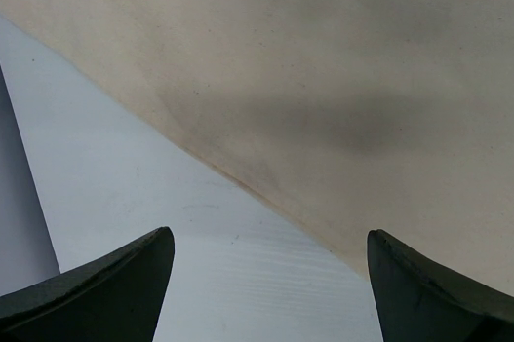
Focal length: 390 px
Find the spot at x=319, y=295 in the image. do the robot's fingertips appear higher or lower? higher
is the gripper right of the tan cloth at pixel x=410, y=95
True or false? false
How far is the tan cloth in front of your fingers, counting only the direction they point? 81 millimeters
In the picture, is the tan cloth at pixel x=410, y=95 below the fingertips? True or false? false
